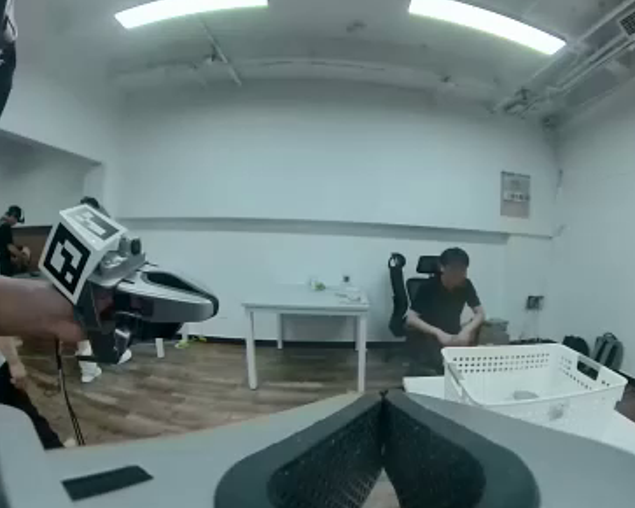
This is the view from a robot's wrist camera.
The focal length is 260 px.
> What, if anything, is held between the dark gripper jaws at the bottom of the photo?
Nothing, the jaws are empty.
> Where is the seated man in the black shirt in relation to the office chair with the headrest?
Sitting on it
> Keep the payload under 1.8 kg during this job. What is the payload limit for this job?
1.8 kg
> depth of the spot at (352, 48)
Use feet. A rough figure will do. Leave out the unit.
8
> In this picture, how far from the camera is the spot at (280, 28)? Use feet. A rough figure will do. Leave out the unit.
7
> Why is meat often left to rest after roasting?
Resting helps the meat keep its juices when it is cut.
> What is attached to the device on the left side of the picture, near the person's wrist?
It is a white cube with black-and-white square marker patterns.
